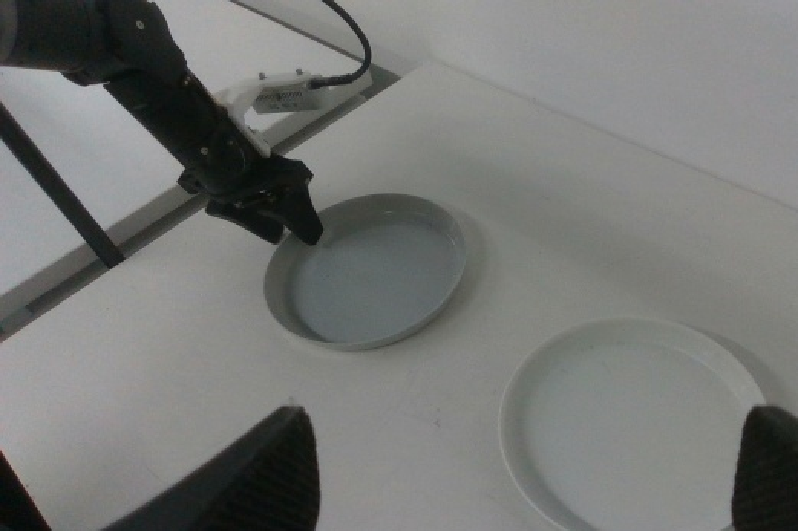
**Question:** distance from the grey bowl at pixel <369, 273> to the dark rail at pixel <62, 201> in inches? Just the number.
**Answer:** 10.5

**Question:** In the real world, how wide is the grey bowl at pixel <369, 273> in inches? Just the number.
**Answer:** 7.1

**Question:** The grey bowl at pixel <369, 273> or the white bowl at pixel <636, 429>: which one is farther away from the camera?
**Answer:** grey bowl

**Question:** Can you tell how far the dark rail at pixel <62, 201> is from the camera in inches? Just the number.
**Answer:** 23.3

